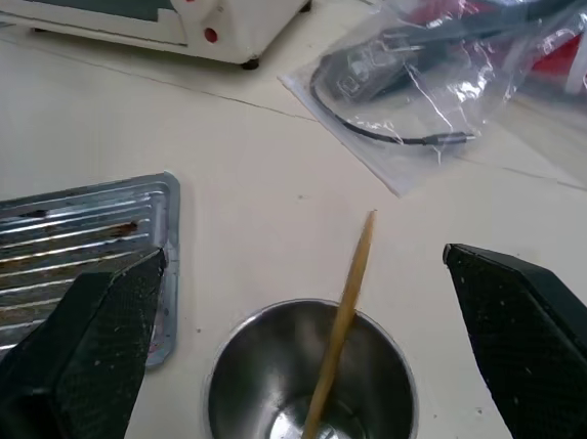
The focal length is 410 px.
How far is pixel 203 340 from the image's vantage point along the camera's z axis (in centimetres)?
21.9

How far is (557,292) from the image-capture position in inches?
2.76

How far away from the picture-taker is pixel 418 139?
0.976 ft

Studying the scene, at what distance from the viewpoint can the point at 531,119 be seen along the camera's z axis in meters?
0.298

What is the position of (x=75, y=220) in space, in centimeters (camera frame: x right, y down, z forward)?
(-15.1, 0.1, 27.6)

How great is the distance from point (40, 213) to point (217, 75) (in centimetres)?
20.2

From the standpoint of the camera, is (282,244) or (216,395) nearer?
(216,395)

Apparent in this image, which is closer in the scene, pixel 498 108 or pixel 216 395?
pixel 216 395

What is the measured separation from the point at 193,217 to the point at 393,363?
0.598 ft

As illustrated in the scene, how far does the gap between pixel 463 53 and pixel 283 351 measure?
0.277 meters

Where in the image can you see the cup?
(308, 389)

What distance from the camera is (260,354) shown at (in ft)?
0.499

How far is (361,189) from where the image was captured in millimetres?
281

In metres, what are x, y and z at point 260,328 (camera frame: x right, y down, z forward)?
(-0.012, 0.039, 0.144)

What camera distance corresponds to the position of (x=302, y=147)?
0.315 m

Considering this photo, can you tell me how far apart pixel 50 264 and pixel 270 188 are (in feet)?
0.500

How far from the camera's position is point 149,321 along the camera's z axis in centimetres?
9.1

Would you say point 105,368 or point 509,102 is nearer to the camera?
point 105,368
